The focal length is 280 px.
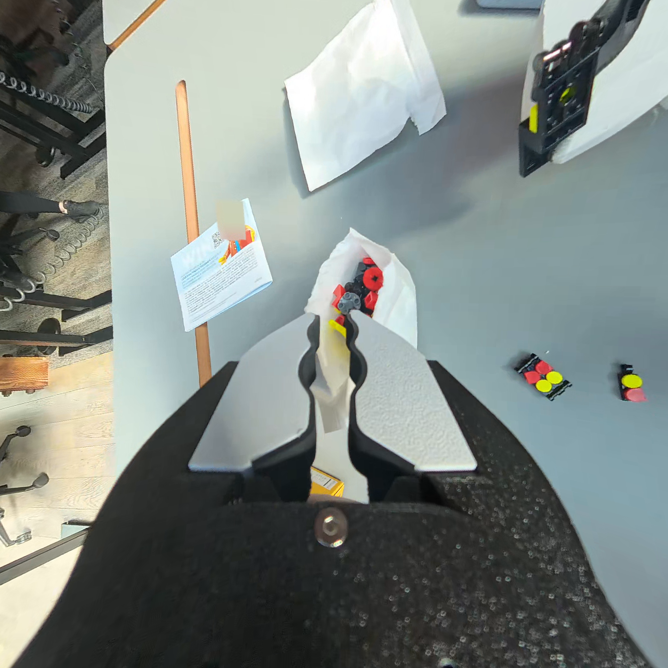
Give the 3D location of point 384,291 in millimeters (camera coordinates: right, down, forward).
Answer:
(29, -24, 160)

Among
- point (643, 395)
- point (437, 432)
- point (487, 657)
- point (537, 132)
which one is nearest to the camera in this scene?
point (487, 657)

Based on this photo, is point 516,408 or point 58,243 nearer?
point 516,408

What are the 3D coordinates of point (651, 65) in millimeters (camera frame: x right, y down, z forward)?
(101, -86, 90)

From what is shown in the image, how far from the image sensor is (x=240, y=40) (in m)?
0.339

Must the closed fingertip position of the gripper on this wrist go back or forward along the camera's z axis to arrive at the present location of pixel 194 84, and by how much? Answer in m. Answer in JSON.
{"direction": "forward", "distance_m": 0.224}

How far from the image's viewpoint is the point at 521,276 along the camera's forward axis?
0.201 metres

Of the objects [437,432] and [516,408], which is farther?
[516,408]

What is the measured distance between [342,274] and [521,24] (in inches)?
9.47

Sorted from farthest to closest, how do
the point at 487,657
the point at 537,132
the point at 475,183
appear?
the point at 475,183, the point at 537,132, the point at 487,657

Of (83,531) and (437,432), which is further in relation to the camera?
(83,531)

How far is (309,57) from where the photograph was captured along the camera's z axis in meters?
0.294

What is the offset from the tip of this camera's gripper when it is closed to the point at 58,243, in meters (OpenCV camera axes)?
(-1.886, -0.615, 1.779)

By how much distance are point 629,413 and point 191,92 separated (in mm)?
556

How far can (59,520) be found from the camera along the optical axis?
1628 mm

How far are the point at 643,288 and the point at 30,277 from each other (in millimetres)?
2785

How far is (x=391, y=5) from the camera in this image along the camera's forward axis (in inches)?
9.48

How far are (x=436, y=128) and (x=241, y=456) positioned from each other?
284 mm

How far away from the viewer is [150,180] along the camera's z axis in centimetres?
38.8

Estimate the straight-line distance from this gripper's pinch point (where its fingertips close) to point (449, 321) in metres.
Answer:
0.117

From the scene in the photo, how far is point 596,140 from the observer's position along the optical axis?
0.106 m

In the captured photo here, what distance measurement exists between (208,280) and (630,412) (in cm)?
37.6

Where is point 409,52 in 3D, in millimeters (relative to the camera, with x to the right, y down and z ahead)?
(63, -236, 234)

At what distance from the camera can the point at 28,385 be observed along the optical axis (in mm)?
1719

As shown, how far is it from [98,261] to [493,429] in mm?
2271

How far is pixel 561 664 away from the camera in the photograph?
36 millimetres

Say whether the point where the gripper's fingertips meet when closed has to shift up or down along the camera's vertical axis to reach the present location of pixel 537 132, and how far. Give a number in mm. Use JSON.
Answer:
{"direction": "up", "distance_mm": 63}
